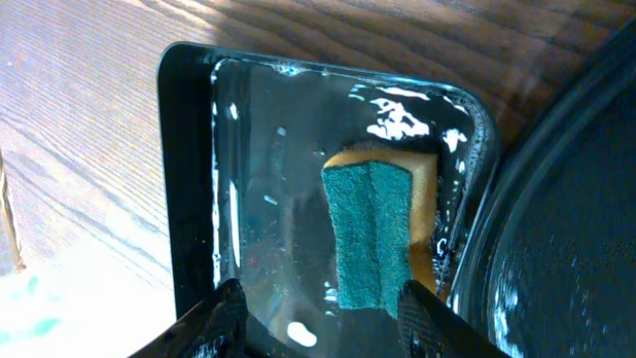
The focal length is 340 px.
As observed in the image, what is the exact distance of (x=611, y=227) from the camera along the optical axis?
143 millimetres

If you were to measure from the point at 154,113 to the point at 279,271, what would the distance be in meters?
0.163

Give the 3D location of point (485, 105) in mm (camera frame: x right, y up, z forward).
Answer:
(77, 34, 153)

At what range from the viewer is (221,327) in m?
0.076

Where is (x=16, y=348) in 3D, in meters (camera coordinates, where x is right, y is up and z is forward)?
(-0.640, -0.360, 0.711)

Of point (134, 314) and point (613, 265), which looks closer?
point (613, 265)

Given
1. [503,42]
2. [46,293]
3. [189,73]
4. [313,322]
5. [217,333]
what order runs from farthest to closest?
[46,293] > [313,322] > [189,73] > [503,42] > [217,333]

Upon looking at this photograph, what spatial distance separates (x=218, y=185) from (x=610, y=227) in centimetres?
23.3

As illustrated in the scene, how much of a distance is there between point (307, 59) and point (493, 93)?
101 mm

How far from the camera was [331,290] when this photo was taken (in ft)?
0.766

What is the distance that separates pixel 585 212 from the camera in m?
0.146

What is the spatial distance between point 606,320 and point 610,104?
102mm

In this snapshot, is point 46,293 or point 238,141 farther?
point 46,293

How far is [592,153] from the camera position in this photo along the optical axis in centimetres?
13.8

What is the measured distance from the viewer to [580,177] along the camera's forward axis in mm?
143

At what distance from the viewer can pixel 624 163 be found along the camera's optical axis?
0.134 m

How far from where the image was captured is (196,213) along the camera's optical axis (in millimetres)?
252

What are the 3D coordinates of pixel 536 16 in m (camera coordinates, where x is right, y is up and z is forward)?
(0.091, 0.068, 0.137)

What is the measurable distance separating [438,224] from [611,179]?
76 millimetres

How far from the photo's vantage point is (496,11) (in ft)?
0.471

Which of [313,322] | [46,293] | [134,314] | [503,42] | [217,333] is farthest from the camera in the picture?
[46,293]

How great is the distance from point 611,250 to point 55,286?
651mm

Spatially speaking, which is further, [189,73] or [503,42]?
[189,73]
